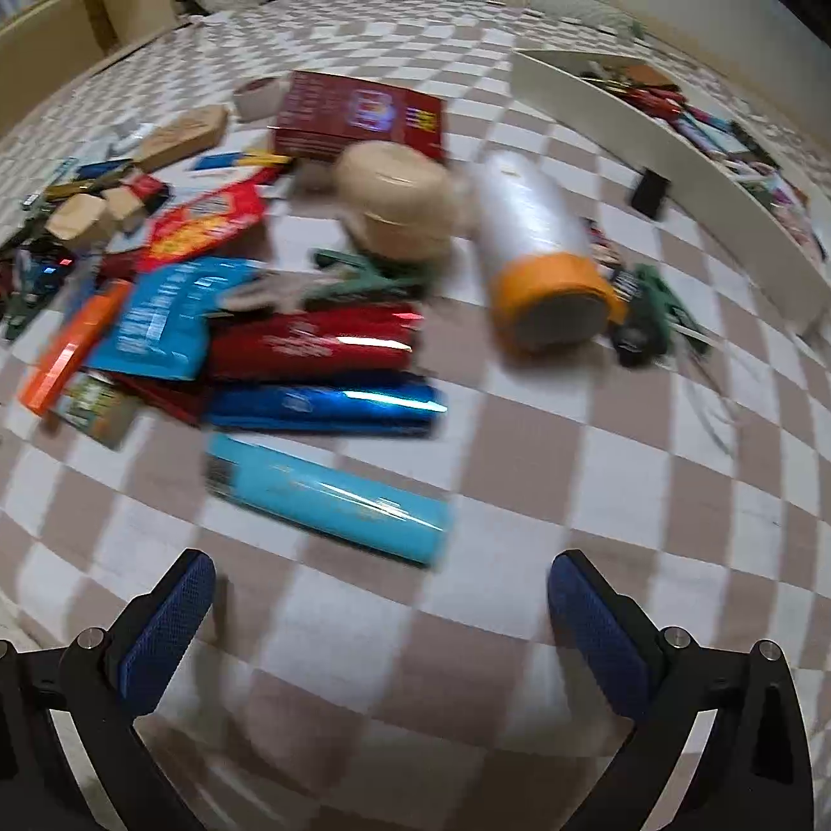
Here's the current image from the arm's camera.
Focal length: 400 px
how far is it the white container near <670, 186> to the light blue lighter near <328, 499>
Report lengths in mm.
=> Around 297 millimeters, point to point.
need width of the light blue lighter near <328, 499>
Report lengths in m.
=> About 0.021 meters, judging by the image.
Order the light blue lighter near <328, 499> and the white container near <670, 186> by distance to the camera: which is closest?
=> The light blue lighter, by the look of it.
